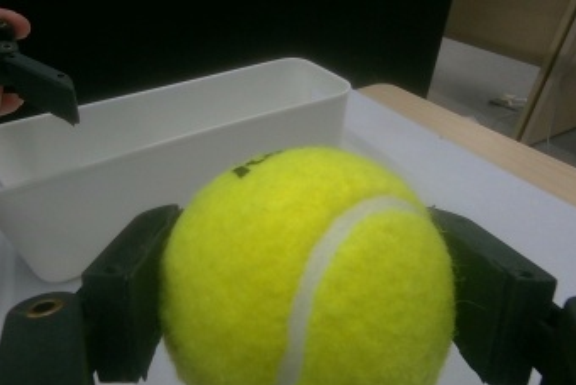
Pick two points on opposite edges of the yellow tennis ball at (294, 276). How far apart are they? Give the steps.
Physical size ≈ 5.8 cm
Edge pixels: (163, 276), (451, 276)
Size in the image = 451 - 163 = 288 px
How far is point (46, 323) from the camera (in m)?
0.06
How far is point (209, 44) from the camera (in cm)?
95.0
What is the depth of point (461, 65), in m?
2.37
